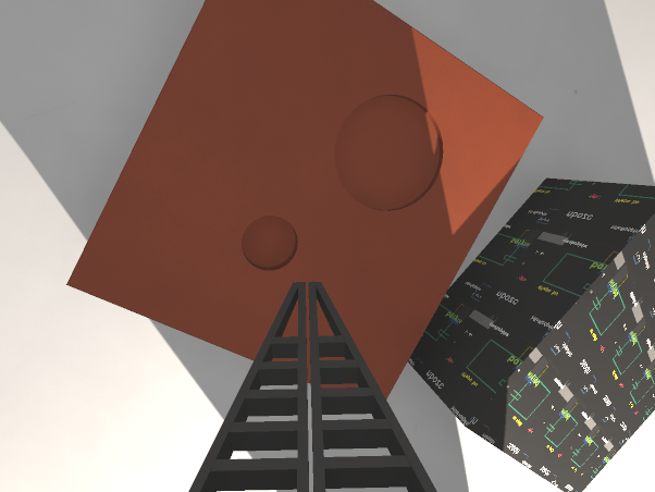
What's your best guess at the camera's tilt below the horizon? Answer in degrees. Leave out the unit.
72
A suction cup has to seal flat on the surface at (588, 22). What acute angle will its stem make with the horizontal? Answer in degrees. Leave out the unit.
90
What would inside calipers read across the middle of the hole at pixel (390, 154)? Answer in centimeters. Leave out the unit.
5
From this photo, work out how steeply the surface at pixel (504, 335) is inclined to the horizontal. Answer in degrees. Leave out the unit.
90
